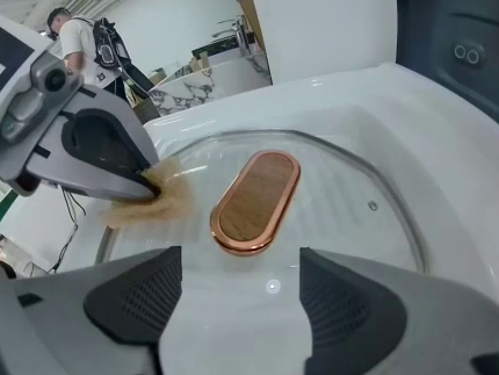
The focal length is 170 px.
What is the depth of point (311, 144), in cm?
23.5
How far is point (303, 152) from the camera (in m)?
0.232
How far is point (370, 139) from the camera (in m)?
0.192
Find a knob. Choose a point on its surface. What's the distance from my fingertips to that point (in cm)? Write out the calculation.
Where the fingertips would meet: pixel (228, 245), depth ≈ 10.7 cm
Knob: pixel (257, 201), depth ≈ 9.6 cm
Forward = object depth - fingertip depth = 9.6 - 10.7 = -1.1 cm
Right of the fingertips ≈ 1.7 cm
Down from the fingertips ≈ -3.2 cm
Distance = √(forward² + right² + down²) = √((-1.1)² + 1.7² + (-3.2)²) = 3.8 cm
